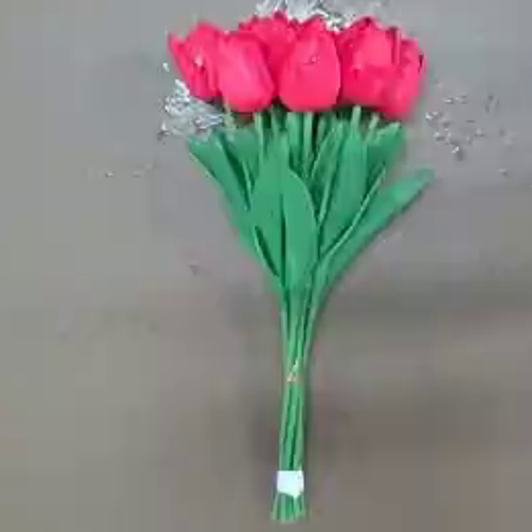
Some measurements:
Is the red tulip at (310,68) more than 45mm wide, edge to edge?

No

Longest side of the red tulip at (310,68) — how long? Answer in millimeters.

57mm

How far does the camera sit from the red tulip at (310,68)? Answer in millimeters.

469mm

